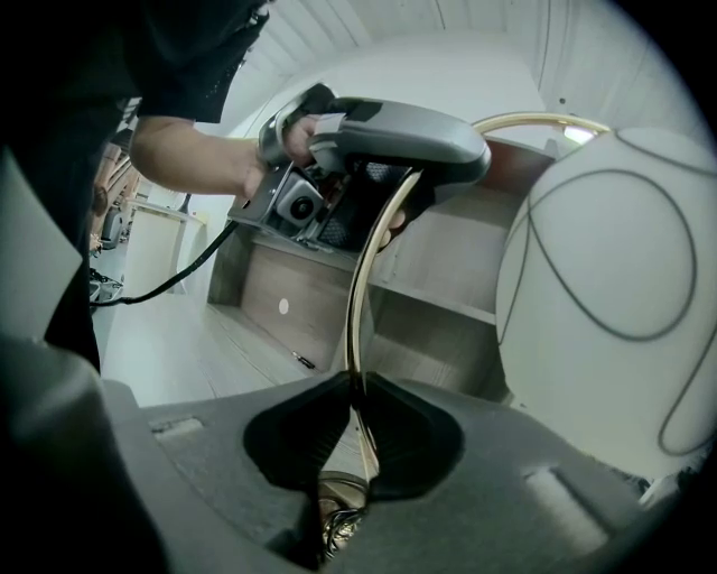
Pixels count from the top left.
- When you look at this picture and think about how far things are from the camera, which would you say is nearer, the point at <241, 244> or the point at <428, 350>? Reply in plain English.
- Of the point at <241, 244> and the point at <428, 350>, the lower depth value goes to the point at <428, 350>.
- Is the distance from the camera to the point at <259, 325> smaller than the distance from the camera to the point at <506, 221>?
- no
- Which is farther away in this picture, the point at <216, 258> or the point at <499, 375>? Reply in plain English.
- Depth comparison of the point at <216, 258> and the point at <499, 375>: the farther is the point at <216, 258>.
